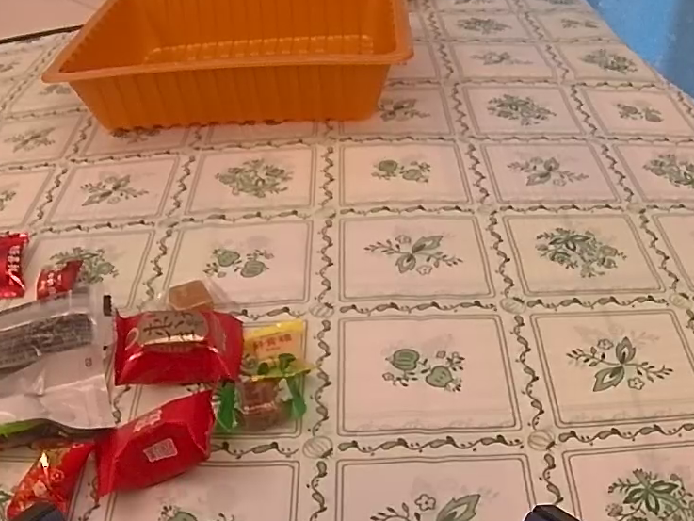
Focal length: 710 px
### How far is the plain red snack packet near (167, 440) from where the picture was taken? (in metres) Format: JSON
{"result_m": 0.296}

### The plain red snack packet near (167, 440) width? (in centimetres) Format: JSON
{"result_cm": 3.1}

